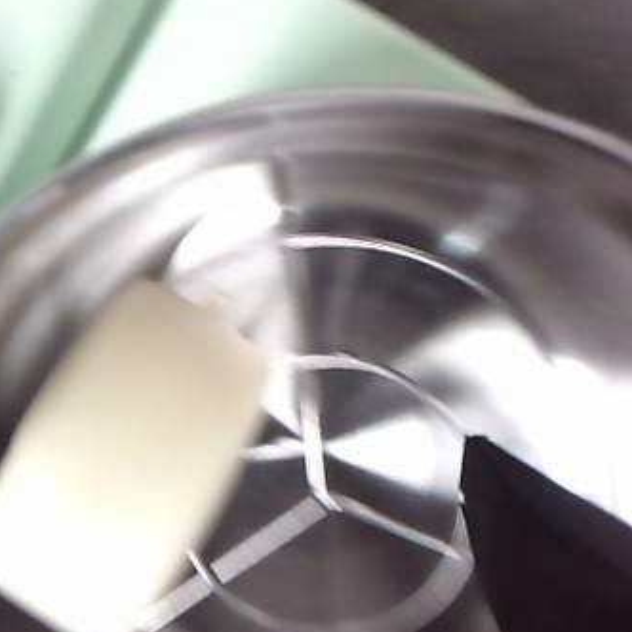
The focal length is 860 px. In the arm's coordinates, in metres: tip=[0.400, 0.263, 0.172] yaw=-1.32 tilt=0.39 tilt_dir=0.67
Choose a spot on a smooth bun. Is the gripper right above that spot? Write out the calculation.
Smooth bun: at (115, 465)
Spot straight below the gripper: (210, 450)
Error right in the image ≈ -0.015 m
Error up in the image ≈ -0.002 m
Image right, in the arm's axes = (cos(yaw), sin(yaw)) = (cos(-1.32), sin(-1.32)) = (0.248, -0.969)
Image up, in the arm's axes = (-sin(yaw), cos(yaw)) = (0.969, 0.248)
Move = error right × image right + error up × image up = -0.015 × (0.248, -0.969) + (-0.002) × (0.969, 0.248) = (-0.006, 0.014) m
Goal = tip + move = (0.400, 0.263) + (-0.006, 0.014) = (0.394, 0.277) m
Distance to move = √((-0.006)² + 0.014²) = 0.015 m
Lined up (within 0.02 m)? 0.015 < 0.02, so yes
